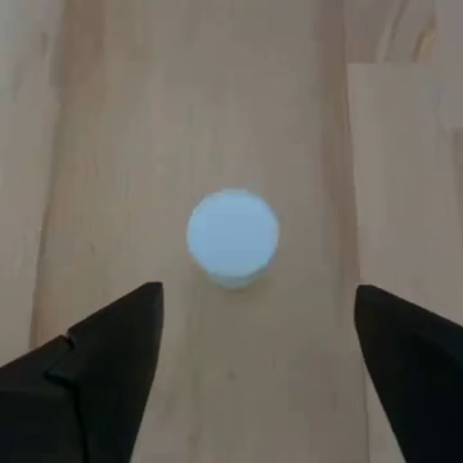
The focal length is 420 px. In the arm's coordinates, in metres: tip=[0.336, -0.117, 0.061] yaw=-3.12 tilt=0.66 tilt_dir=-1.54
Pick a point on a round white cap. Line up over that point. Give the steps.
Round white cap: pixel (233, 220)
Where the gripper would land: (256, 329)
Gap right in the image ~ -0.009 m
Gap up in the image ~ 0.024 m
Image right, in the arm's axes = (cos(yaw), sin(yaw)) = (cos(-3.12), sin(-3.12)) = (-1.000, -0.022)
Image up, in the arm's axes = (-sin(yaw), cos(yaw)) = (0.022, -1.000)
Move = gap right * image right + gap up * image up = -0.009 * (-1.000, -0.022) + 0.024 * (0.022, -1.000) = (0.010, -0.024) m
New position = tip + move = (0.336, -0.117) + (0.010, -0.024) = (0.346, -0.141) m
Length of the move = sqrt(0.010**2 + (-0.024)**2) = 0.026 m
Lined up already (within 0.02 m)? 0.026 >= 0.02, so no
